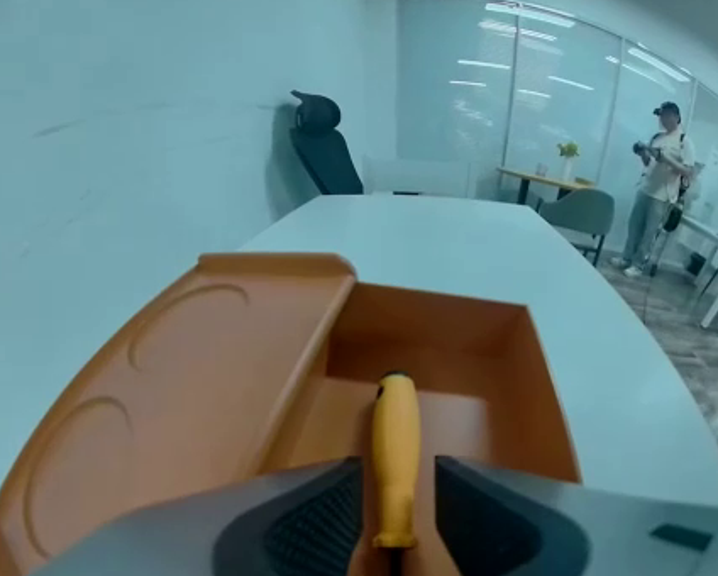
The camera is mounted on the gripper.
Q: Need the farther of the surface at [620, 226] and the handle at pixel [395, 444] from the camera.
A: When the surface at [620, 226] and the handle at pixel [395, 444] are compared by camera distance, the farther is the surface at [620, 226].
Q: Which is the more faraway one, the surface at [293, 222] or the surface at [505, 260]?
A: Seen from the camera, of the surface at [293, 222] and the surface at [505, 260] the further one is the surface at [293, 222].
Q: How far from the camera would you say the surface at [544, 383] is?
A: From the viewpoint of this photo, the surface at [544, 383] is 102mm away.
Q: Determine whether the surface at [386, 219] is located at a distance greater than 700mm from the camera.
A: No
